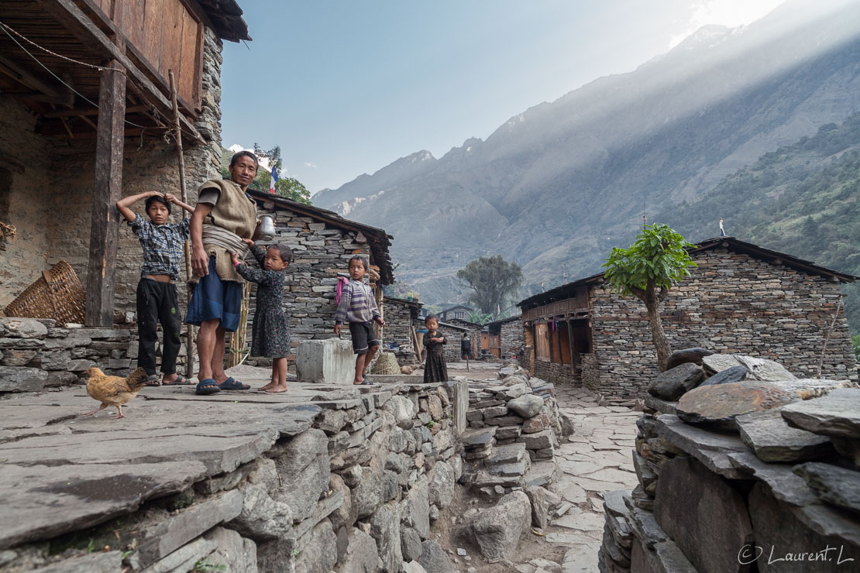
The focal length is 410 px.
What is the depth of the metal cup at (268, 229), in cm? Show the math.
Edge pixels: (266, 214), (266, 240)
Actual size ≈ 24.4 cm
Size in the image = 240 − 214 = 26 px
Distance = focal length × actual size ÷ size in the image = 410 × 24.4 ÷ 26 = 384.8 cm
